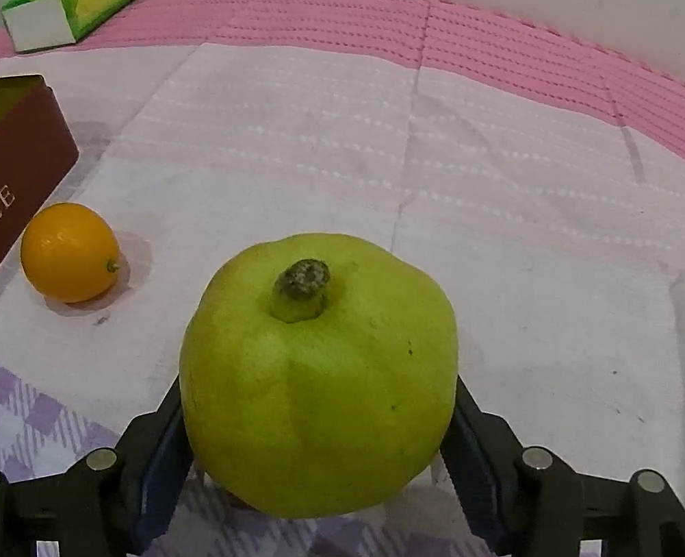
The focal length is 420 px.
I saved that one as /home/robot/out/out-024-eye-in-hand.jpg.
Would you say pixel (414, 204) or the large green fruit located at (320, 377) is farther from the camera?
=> Pixel (414, 204).
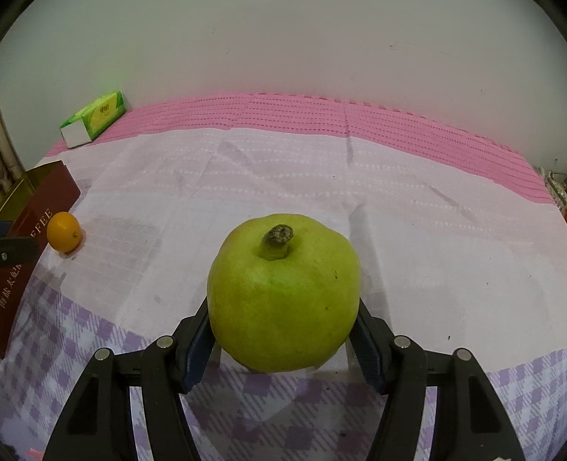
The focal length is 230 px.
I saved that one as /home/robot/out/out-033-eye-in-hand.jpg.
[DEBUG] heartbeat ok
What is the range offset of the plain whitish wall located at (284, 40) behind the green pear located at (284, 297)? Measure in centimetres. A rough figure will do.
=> 20 centimetres.
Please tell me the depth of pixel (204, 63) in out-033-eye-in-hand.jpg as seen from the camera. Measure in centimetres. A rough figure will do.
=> 30 centimetres.
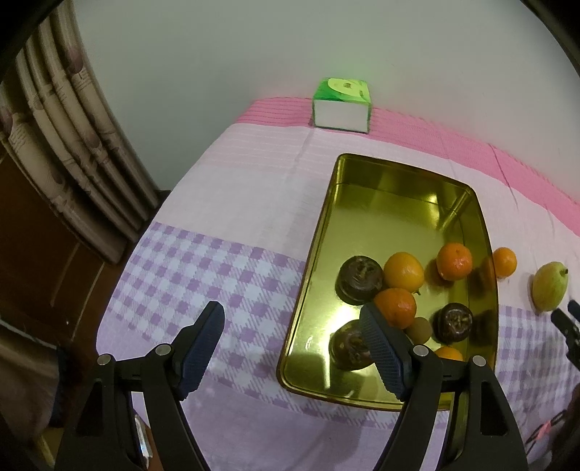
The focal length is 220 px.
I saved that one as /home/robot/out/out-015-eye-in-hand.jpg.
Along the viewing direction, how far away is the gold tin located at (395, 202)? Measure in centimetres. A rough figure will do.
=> 24 centimetres.
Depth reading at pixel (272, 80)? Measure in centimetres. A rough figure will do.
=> 39 centimetres.
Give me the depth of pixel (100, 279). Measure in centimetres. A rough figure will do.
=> 81 centimetres.
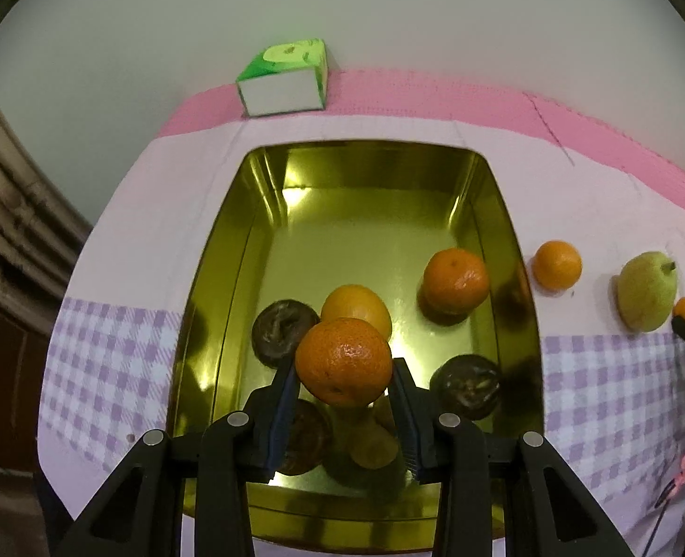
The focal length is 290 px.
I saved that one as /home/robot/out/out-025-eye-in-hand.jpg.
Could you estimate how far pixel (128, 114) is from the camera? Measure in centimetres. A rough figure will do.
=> 38 centimetres.
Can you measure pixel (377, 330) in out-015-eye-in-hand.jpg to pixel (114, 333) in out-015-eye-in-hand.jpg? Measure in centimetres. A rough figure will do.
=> 27 centimetres.
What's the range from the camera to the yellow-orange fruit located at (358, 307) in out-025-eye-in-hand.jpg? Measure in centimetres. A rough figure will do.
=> 14 centimetres.
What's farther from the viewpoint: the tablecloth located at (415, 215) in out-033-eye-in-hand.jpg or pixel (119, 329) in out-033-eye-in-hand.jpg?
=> The tablecloth located at (415, 215) in out-033-eye-in-hand.jpg.
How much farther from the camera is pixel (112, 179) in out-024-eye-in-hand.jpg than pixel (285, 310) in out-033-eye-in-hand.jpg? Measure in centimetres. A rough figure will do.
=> 10 centimetres.
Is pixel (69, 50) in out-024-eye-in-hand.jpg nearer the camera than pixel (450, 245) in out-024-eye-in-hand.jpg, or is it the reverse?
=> Pixel (450, 245) in out-024-eye-in-hand.jpg.
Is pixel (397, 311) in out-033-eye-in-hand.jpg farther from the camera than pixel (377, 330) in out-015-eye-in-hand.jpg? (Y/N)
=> Y.
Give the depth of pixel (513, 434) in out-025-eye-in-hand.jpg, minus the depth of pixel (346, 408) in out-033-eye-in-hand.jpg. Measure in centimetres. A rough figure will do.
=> 3 centimetres.
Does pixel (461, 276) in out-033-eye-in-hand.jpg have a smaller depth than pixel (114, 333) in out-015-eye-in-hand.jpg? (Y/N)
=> Y.
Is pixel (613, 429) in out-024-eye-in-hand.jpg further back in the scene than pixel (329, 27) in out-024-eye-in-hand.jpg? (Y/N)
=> N.
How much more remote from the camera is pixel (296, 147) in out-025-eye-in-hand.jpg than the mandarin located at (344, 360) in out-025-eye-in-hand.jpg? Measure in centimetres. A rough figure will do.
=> 9 centimetres.
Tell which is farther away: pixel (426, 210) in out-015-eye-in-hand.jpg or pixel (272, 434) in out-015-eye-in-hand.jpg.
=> Pixel (426, 210) in out-015-eye-in-hand.jpg.
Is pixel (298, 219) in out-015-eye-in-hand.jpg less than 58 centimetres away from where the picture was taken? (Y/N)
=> Y.
